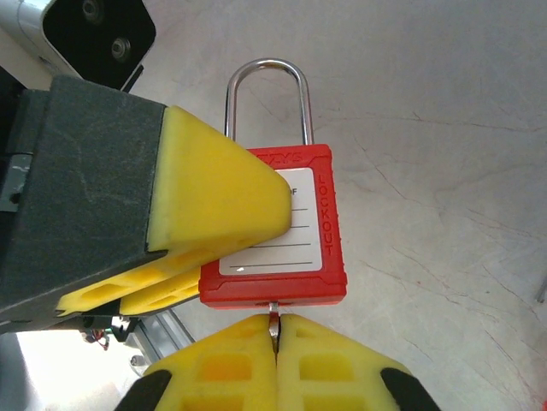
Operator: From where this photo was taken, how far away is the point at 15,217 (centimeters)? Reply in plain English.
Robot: Its depth is about 6.8 cm.
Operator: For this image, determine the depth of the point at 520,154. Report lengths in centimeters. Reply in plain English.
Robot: Maybe 17.6 cm.
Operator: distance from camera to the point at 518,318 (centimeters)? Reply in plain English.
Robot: 16.8 cm, roughly.
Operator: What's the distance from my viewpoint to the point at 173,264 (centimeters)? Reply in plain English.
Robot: Close to 7.9 cm.
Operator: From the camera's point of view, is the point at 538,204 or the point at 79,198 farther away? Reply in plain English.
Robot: The farther one is the point at 538,204.
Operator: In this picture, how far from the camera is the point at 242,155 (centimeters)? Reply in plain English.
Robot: Approximately 8.5 cm.
